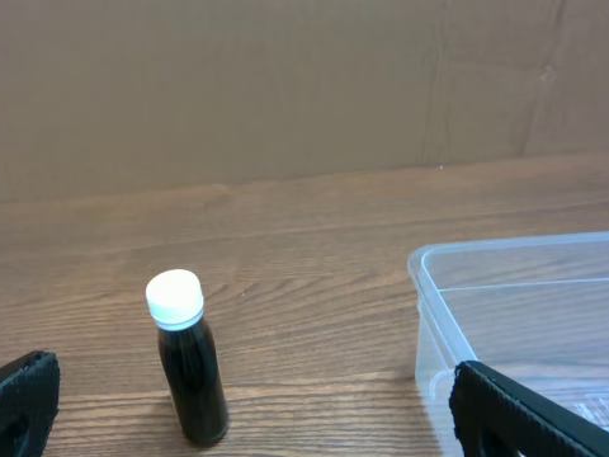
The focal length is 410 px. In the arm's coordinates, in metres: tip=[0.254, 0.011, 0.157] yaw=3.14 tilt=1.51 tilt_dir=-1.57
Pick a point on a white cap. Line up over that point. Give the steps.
White cap: pixel (174, 297)
Spot straight below the gripper: below the image
Offset right in the image ≈ -0.044 m
Offset up in the image ≈ 0.100 m
Image right, in the arm's axes = (cos(yaw), sin(yaw)) = (cos(3.14), sin(3.14)) = (-1.000, 0.002)
Image up, in the arm's axes = (-sin(yaw), cos(yaw)) = (-0.002, -1.000)
Move = offset right × image right + offset up × image up = -0.044 × (-1.000, 0.002) + 0.100 × (-0.002, -1.000) = (0.044, -0.100) m
New position = tip + move = (0.254, 0.011) + (0.044, -0.100) = (0.298, -0.089) m
Length of the move = √(0.044² + (-0.100)²) = 0.109 m
Lined up before moving (within 0.02 m)? 0.109 ≥ 0.02, so no
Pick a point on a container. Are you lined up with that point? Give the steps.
Container: pixel (538, 305)
Spot straight below the gripper: below the image
Offset right in the image ≈ 0.179 m
Offset up in the image ≈ 0.141 m
Image right, in the arm's axes = (cos(yaw), sin(yaw)) = (cos(3.14), sin(3.14)) = (-1.000, 0.002)
Image up, in the arm's axes = (-sin(yaw), cos(yaw)) = (-0.002, -1.000)
Move = offset right × image right + offset up × image up = 0.179 × (-1.000, 0.002) + 0.141 × (-0.002, -1.000) = (-0.179, -0.141) m
New position = tip + move = (0.254, 0.011) + (-0.179, -0.141) = (0.075, -0.130) m
Length of the move = √((-0.179)² + (-0.141)²) = 0.228 m
Lined up (within 0.02 m)? 0.228 ≥ 0.02, so no
